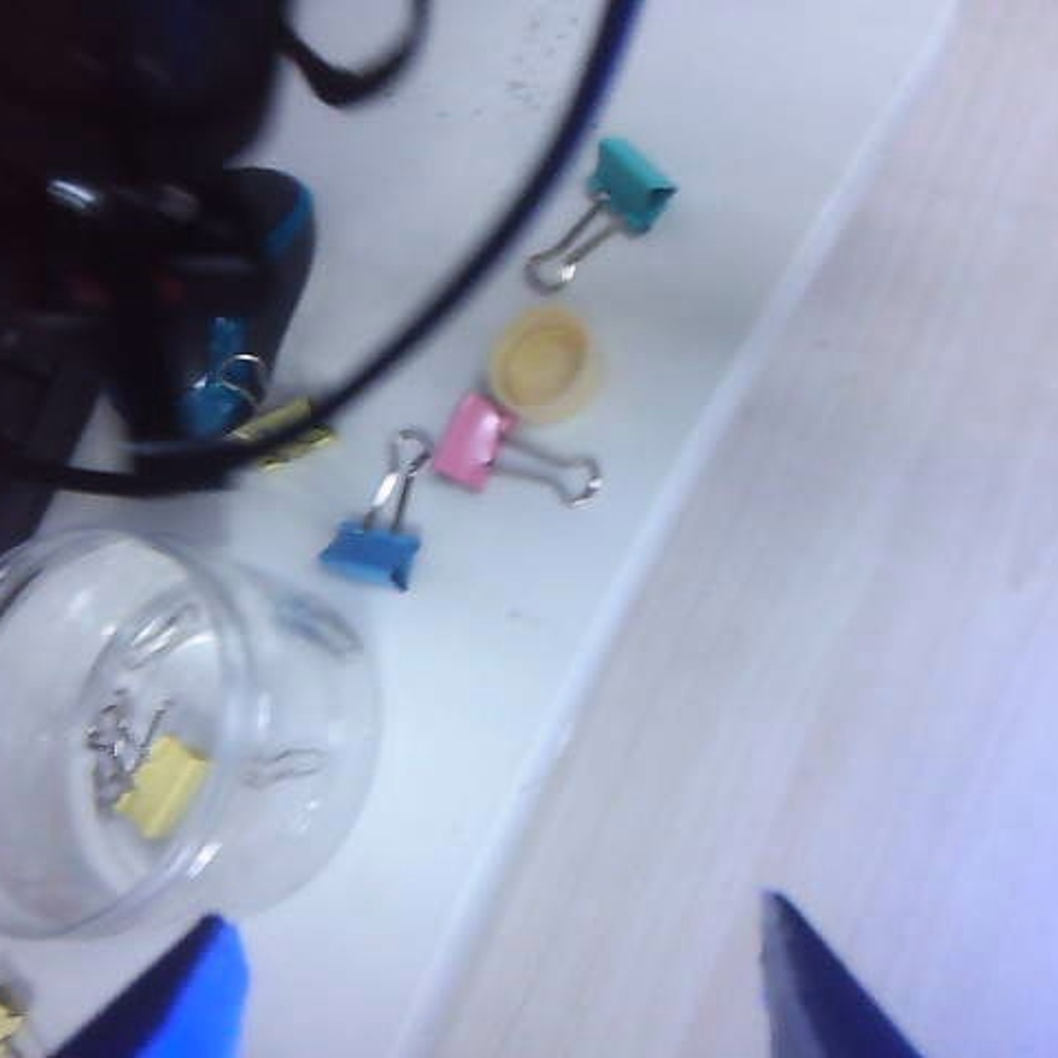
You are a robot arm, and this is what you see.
<question>Is this statement true or false: the pink clip at (466, 457) is not to the right of the teal clip at (627, 186)?</question>
<answer>true</answer>
<question>After a quarter turn counterclockwise, is the teal clip at (627, 186) below or above the pink clip at (466, 457)?</question>
<answer>above</answer>
